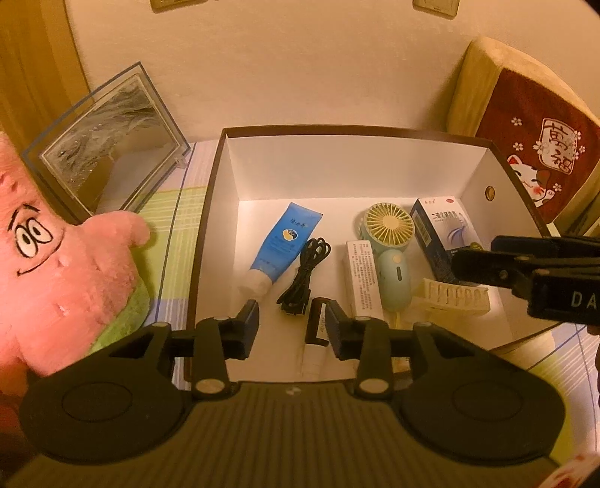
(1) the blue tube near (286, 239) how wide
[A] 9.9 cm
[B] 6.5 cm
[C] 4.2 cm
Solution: C
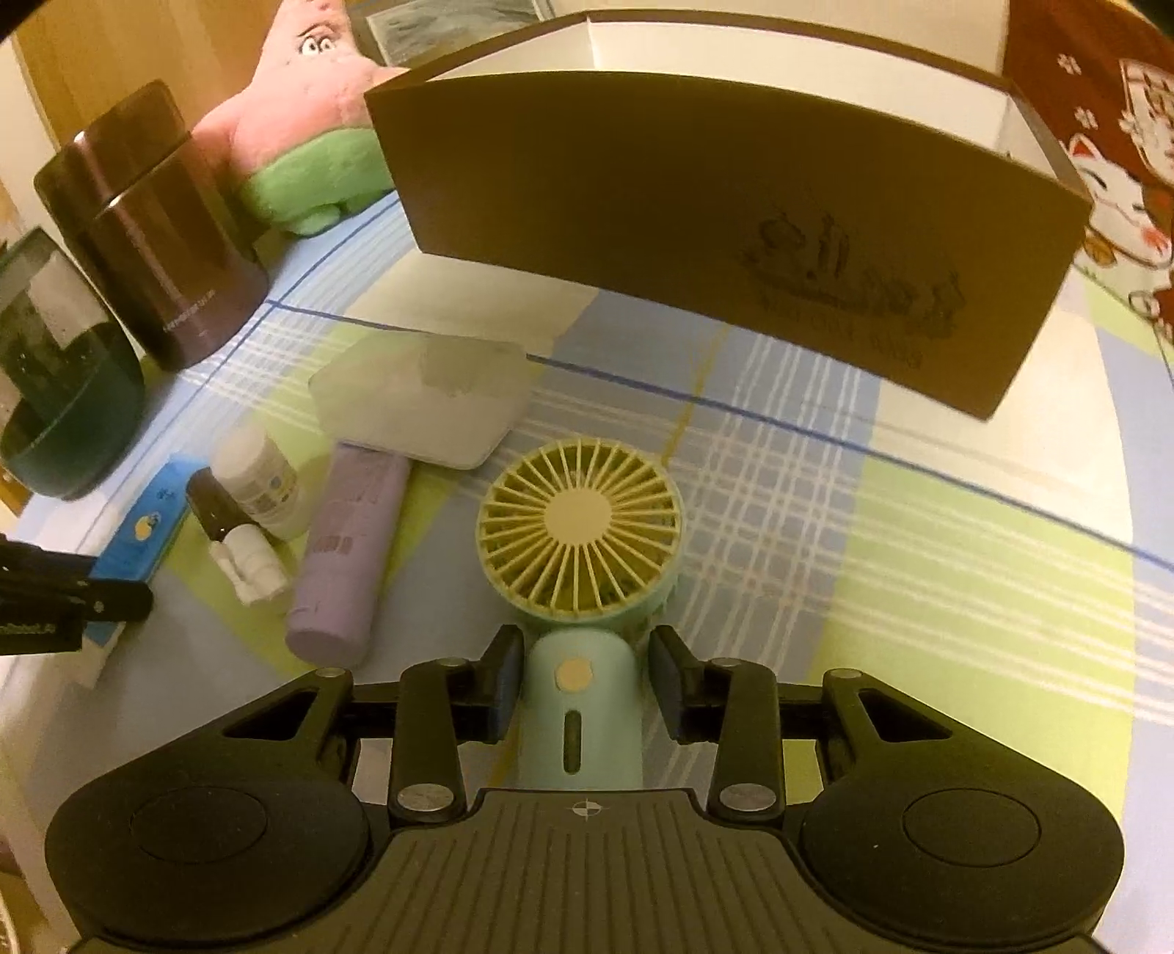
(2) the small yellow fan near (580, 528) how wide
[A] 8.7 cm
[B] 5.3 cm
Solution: B
